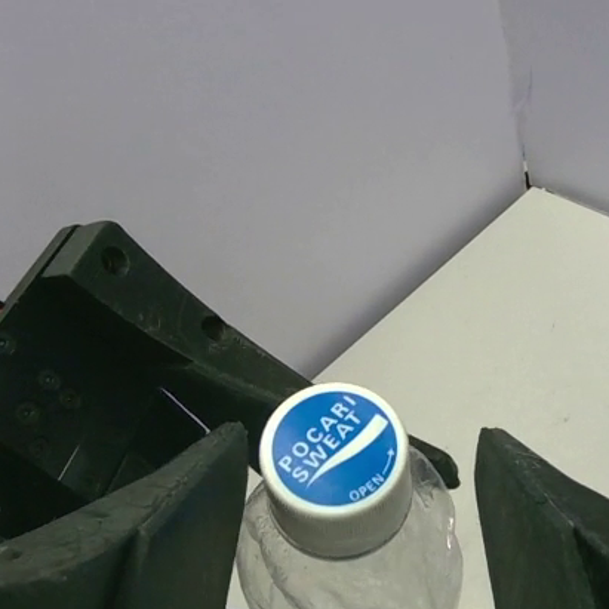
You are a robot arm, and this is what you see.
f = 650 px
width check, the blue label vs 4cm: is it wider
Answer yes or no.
no
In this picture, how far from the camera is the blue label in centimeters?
12.6cm
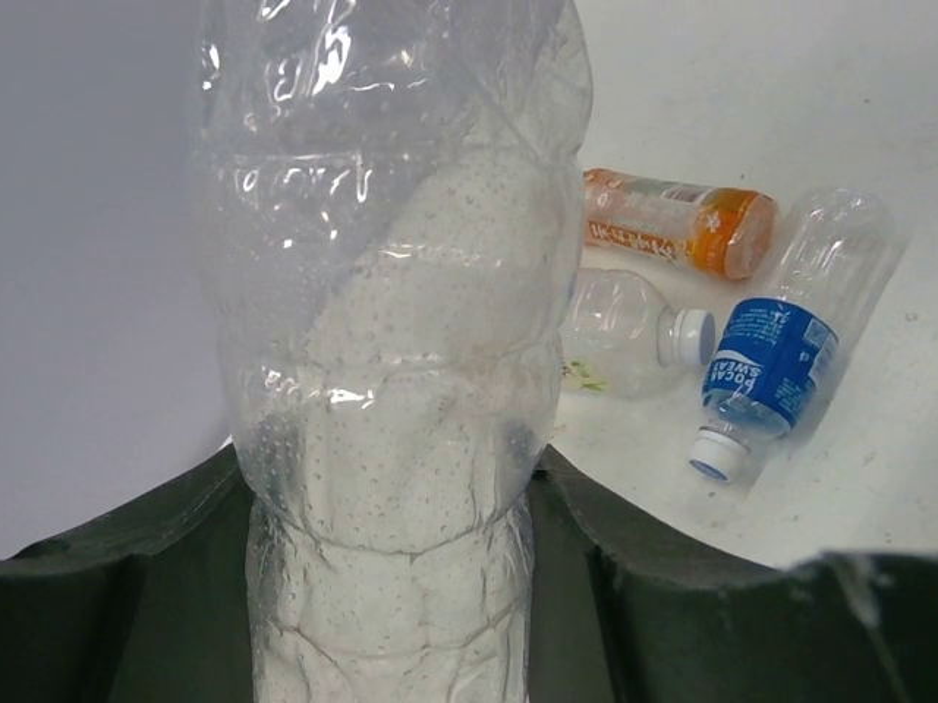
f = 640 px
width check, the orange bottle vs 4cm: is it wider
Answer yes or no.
yes
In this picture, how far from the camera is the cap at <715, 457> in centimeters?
38.8cm
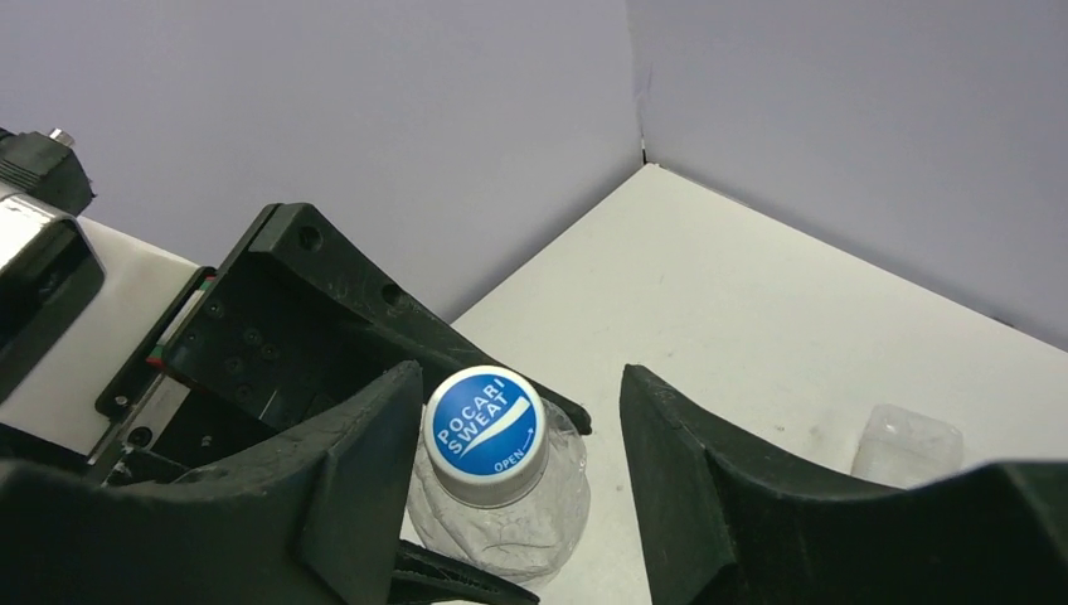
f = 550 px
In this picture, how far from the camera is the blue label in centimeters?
13.0cm
